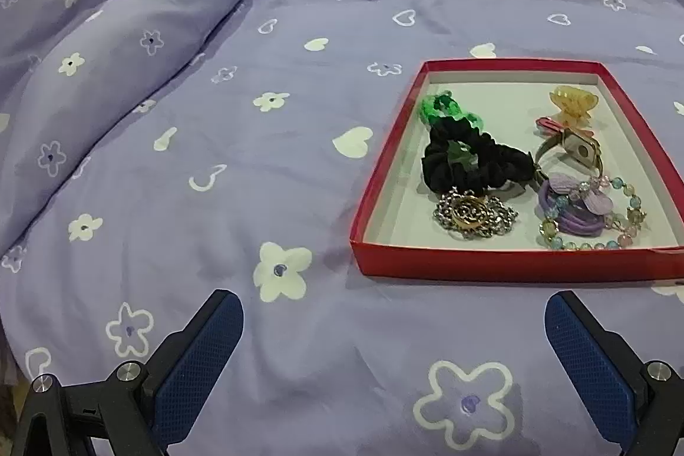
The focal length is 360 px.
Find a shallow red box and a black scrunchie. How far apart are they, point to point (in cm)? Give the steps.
Shallow red box: pixel (405, 215), depth: about 24.5 cm
Black scrunchie: pixel (497, 162), depth: about 25.9 cm
Difference in the image plane: about 7.8 cm
Depth difference = 25.9 - 24.5 = 1.4 cm
Straight-line distance = sqrt(difference in the image plane^2 + depth difference^2) = sqrt(7.8^2 + 1.4^2) = 7.9 cm
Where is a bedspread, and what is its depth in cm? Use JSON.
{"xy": [228, 16], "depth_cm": 61.8}
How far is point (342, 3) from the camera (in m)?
0.564
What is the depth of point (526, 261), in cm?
17.2
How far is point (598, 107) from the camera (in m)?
0.327
